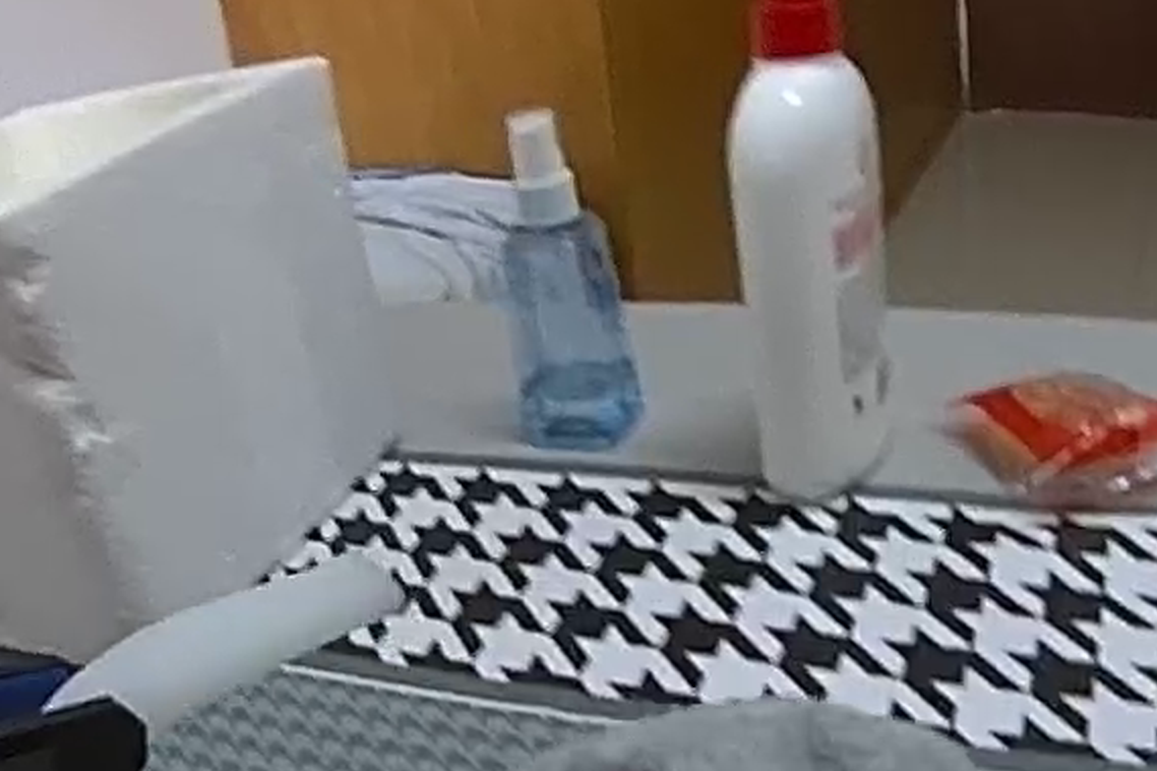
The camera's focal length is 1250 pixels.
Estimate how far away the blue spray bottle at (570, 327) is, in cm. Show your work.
True size ~ 13.0 cm
Edges: (542, 111), (587, 449)
Size in pixels = sqrt((587 - 542)**2 + (449 - 111)**2) = 341 px
Distance = focal length * true size / size in pixels = 1250 * 13.0 / 341 = 47.7 cm
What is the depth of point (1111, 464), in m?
0.40
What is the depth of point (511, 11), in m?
1.44
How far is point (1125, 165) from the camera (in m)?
3.18
